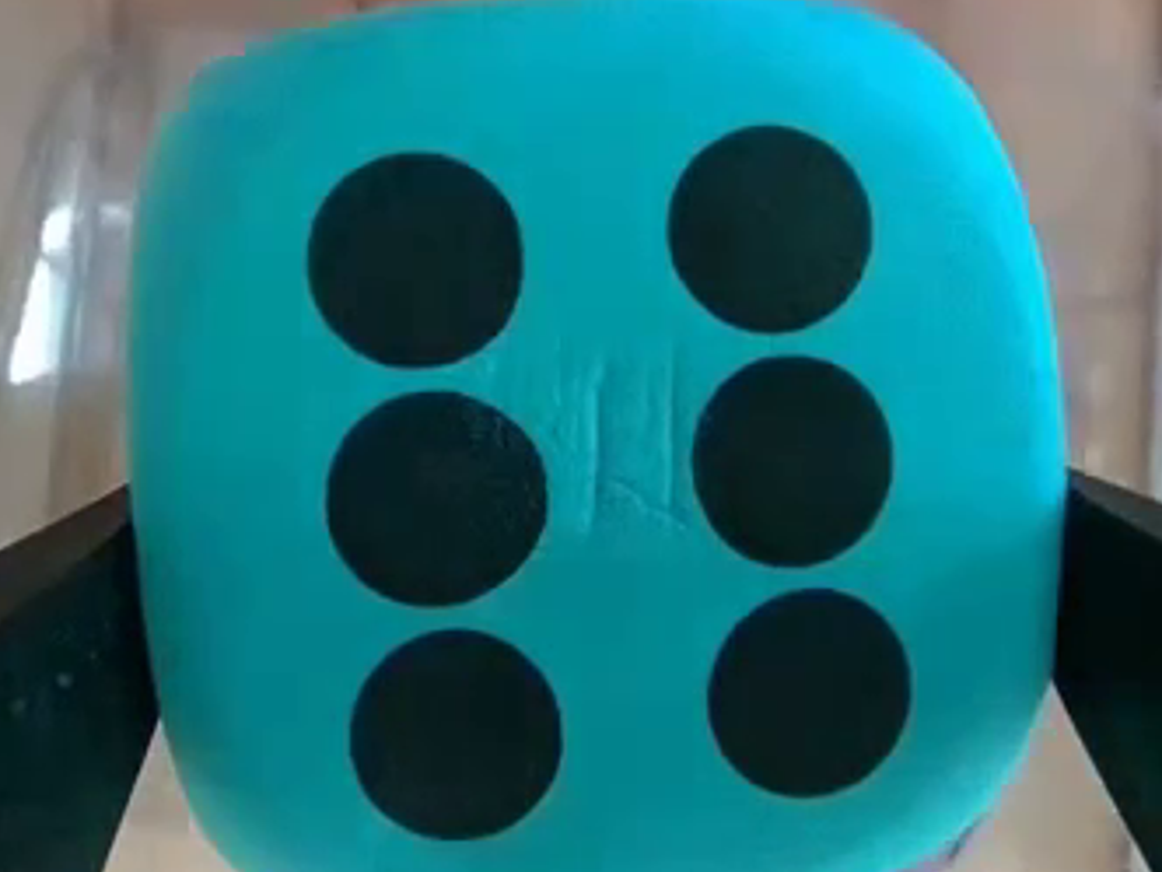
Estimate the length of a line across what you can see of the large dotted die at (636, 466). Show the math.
True size ≈ 7.7 cm
Opposite edges: (130, 496), (1063, 441)
Apparent size = √((1063 - 130)² + (496 - 441)²) = 935 px
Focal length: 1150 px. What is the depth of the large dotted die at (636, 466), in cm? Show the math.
Depth = focal length × true size / apparent size = 1150 × 7.7 / 935 = 9.5 cm
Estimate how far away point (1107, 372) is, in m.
0.267
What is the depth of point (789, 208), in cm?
9.2
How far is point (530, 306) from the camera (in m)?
0.091
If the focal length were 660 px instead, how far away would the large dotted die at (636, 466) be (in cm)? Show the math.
Depth = focal length × true size / apparent size = 660 × 7.7 / 935 = 5.4 cm
